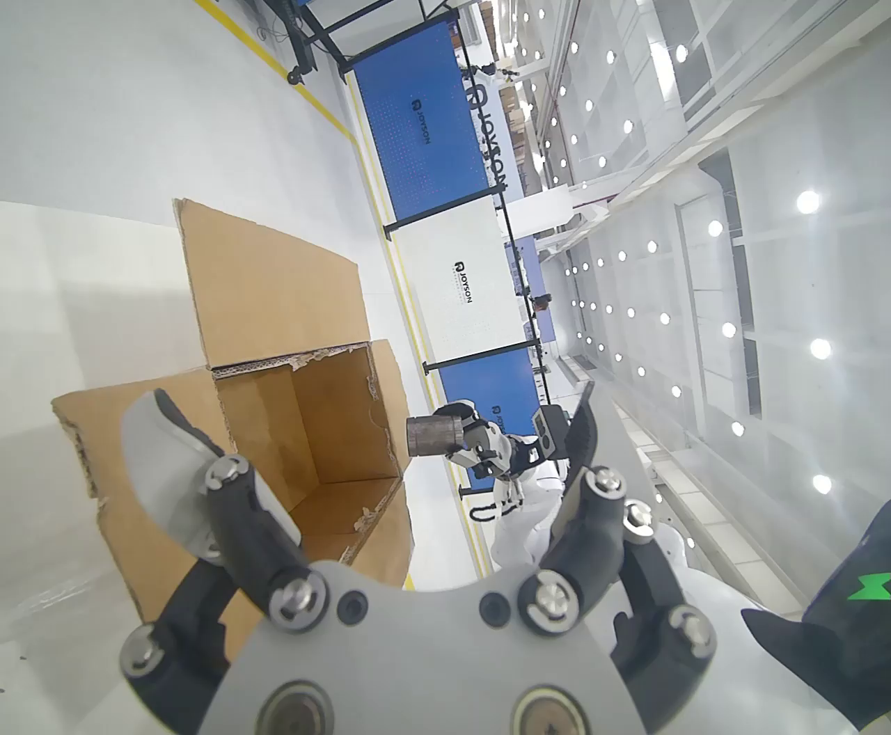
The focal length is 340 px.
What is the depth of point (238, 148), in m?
1.427
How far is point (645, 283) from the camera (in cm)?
603.5
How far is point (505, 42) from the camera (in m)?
5.701
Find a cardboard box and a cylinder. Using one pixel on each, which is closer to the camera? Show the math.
Cardboard box: pixel (295, 389), depth ~ 55.8 cm
Cylinder: pixel (431, 435), depth ~ 40.9 cm
Compare the depths: 40.9 < 55.8
Answer: cylinder
